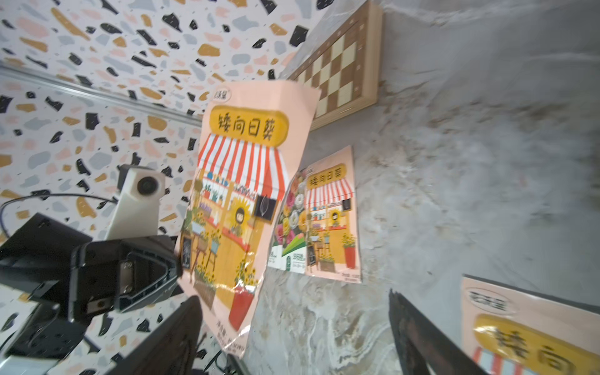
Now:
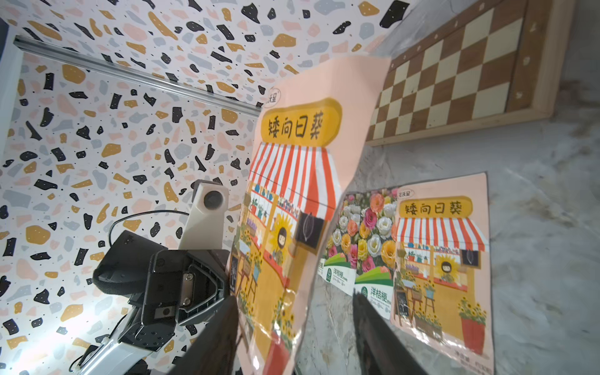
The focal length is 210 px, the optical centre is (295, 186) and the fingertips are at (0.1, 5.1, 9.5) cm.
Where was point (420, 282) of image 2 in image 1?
[321, 233]
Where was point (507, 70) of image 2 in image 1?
[351, 73]
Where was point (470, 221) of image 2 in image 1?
[345, 179]
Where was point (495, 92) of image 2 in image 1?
[346, 88]
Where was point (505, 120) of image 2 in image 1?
[356, 107]
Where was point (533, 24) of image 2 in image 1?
[360, 45]
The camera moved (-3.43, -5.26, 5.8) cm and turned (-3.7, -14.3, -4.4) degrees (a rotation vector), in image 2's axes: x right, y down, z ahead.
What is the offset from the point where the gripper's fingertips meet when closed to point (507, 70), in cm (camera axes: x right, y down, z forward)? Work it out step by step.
In image 1: (351, 73)
Lens distortion: small
Without the rotation = (351, 73) rotated by (3.7, 14.3, 4.4) degrees = (427, 48)
Disparity in x = 427 - 507 = -80 px
Pixels from centre = 427 - 295 = 132 px
Depth = (focal length × move right - pixels from centre × move ahead) / disparity = (210 × (-3.43) - 132 × 5.8) / (-80) = (-720.3 - 765.6) / (-80) = -1485.9 / (-80) = 18.6 cm
Right of the camera ≈ 18.8 cm
Down from the camera ≈ -9.6 cm
Offset = (right, down, depth) - fingertips = (18.8, -9.6, 18.6) - (0.1, 5.1, 9.5) = (18.7, -14.7, 9.1) cm
Would closing now pinch that exact spot? no
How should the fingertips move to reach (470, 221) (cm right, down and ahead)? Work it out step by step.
In image 1: (345, 179)
Lens distortion: small
Without the rotation = (345, 179) rotated by (3.7, 14.3, 4.4) degrees = (407, 170)
Disparity in x = 407 - 470 = -63 px
Pixels from centre = 407 - 295 = 112 px
Depth = (focal length × move right - pixels from centre × move ahead) / disparity = (210 × (-3.43) - 112 × 5.8) / (-63) = (-720.3 - 649.6) / (-63) = -1369.9 / (-63) = 21.7 cm
Right of the camera ≈ 18.1 cm
Down from the camera ≈ 3.4 cm
Offset = (right, down, depth) - fingertips = (18.1, 3.4, 21.7) - (0.1, 5.1, 9.5) = (18.0, -1.7, 12.2) cm
Would closing now pinch that exact spot? no
